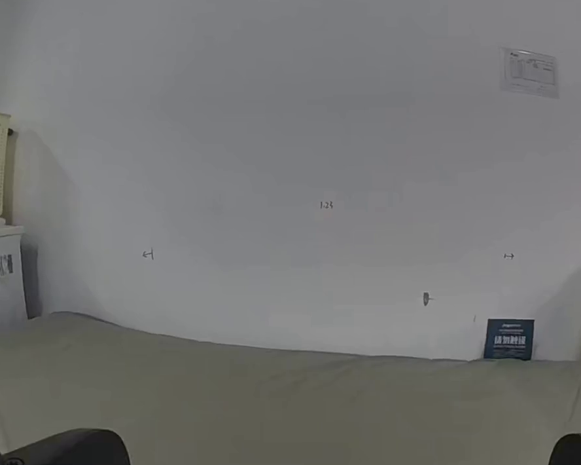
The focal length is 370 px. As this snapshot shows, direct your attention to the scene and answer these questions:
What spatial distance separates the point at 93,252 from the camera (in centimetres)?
137.2

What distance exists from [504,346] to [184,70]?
58.65 inches

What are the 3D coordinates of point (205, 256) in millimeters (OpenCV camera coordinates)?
(-294, 80, 1270)

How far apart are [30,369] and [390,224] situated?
45.38 inches

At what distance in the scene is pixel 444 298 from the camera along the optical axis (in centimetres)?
111.9

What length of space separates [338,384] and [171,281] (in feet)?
2.351

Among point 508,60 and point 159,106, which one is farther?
point 159,106

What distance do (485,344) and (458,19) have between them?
1.130m

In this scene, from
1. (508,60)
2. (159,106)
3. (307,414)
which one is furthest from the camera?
(159,106)

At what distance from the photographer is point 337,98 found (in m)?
1.158

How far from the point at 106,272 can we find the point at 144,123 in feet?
1.916

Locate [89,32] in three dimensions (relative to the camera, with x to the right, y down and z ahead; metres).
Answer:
(-0.891, -0.861, 1.337)

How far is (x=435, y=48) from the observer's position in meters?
1.085

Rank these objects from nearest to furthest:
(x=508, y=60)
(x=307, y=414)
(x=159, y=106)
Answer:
1. (x=307, y=414)
2. (x=508, y=60)
3. (x=159, y=106)

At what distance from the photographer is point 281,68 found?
1.189 m

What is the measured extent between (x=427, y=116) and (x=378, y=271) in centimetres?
52.6

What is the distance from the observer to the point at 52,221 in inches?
55.68

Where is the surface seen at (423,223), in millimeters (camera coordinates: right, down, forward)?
(419, -31, 1123)

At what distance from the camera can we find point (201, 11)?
1234 mm

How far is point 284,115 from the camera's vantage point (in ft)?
3.921

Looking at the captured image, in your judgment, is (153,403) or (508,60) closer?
(153,403)

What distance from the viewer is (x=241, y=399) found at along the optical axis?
81.4 centimetres

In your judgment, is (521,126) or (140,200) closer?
(521,126)
